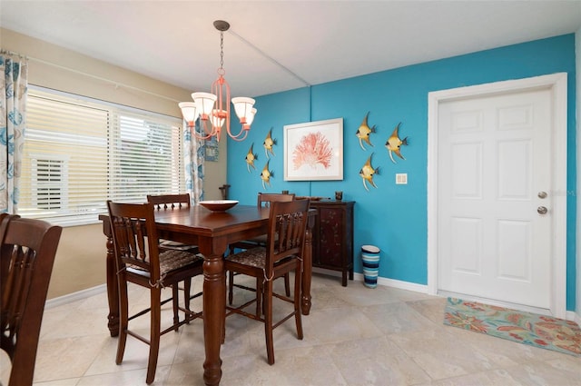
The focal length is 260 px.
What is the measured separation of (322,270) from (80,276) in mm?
2640

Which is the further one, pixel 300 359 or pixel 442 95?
pixel 442 95

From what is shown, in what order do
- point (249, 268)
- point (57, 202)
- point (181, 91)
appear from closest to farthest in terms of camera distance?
point (249, 268) → point (57, 202) → point (181, 91)

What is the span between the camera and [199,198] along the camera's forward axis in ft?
11.9

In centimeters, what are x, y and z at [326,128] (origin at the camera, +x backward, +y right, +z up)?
(-331, 46, 83)

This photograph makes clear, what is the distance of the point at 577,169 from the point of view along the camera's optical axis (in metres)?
2.13

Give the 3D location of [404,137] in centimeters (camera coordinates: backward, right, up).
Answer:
(-284, 126, 61)

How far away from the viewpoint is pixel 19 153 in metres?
2.17

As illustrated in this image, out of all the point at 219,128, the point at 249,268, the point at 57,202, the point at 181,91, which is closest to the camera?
the point at 249,268

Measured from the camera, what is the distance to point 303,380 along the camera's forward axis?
4.93ft

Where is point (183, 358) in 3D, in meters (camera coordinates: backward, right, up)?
(-1.68, -0.70, -1.08)

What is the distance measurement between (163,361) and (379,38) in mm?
3009

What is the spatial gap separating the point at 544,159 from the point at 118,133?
4.32 metres

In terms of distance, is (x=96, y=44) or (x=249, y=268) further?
(x=96, y=44)

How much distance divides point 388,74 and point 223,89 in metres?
2.13

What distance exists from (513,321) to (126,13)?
400 centimetres

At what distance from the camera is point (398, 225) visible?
2898 millimetres

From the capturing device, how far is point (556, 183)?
222 centimetres

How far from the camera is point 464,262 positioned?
106 inches

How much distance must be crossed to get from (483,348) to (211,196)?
3.53 m

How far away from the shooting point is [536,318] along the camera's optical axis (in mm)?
2236

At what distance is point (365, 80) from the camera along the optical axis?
3.06 metres

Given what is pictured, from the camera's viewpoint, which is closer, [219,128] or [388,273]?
[219,128]
